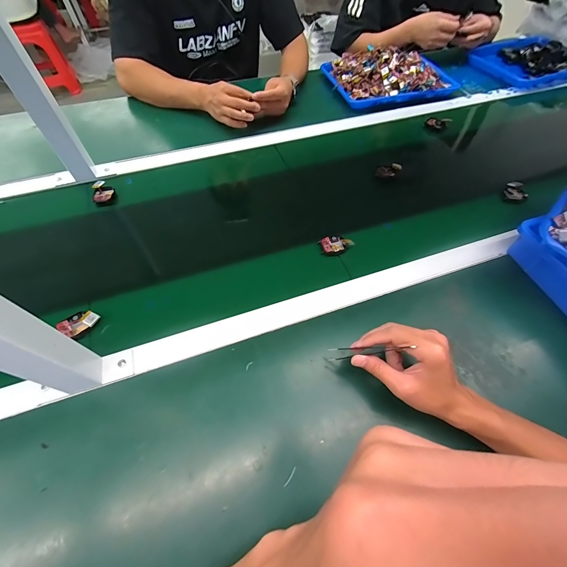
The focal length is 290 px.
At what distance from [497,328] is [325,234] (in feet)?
1.669

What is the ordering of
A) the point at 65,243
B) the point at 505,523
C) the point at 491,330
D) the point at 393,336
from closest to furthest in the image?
the point at 505,523 < the point at 393,336 < the point at 491,330 < the point at 65,243

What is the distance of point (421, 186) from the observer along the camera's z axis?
1.395 metres

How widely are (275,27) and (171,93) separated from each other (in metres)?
0.372

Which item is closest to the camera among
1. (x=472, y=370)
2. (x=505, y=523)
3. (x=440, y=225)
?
(x=505, y=523)

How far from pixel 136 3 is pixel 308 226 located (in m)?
0.687

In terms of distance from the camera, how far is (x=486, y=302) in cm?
47.1

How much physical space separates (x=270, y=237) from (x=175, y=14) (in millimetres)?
629

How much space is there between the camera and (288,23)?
2.643 ft

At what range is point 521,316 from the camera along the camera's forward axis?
0.460 meters

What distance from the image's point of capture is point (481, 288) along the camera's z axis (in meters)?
0.480

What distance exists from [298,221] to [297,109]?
298 mm

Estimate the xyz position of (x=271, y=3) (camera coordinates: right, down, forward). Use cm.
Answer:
(-3.4, -74.2, 76.1)

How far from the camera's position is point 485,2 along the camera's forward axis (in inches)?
39.44

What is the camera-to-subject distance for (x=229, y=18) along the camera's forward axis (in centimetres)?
76.0

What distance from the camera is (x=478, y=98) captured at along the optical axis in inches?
32.08

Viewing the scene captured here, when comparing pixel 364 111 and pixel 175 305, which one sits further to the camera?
pixel 364 111

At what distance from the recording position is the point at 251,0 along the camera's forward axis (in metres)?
0.755

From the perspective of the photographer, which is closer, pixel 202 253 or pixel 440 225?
pixel 440 225

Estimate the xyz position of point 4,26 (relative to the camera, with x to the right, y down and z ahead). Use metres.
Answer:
(-0.386, -0.355, 0.393)

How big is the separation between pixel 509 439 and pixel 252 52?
110.2 centimetres

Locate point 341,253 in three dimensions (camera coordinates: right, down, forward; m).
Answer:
(0.102, -0.053, 0.505)

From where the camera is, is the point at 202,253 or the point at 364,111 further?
the point at 202,253
